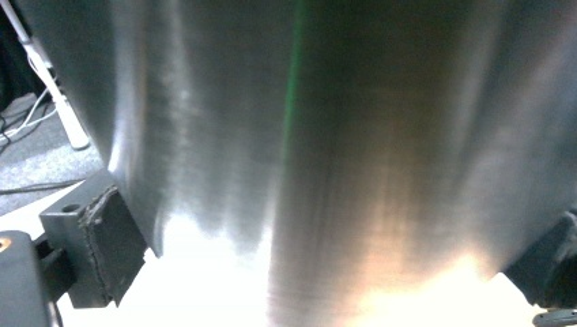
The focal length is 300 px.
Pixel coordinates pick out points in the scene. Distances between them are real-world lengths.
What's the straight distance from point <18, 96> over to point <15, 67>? 0.17m
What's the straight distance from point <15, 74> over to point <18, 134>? 0.33m
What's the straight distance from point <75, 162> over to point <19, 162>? 0.26m
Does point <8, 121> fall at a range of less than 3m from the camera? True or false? true
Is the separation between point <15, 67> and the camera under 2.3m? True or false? true
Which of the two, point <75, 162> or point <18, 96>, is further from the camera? point <18, 96>
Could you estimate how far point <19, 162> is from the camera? 1.39m
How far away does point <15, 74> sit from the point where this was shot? 1.55m
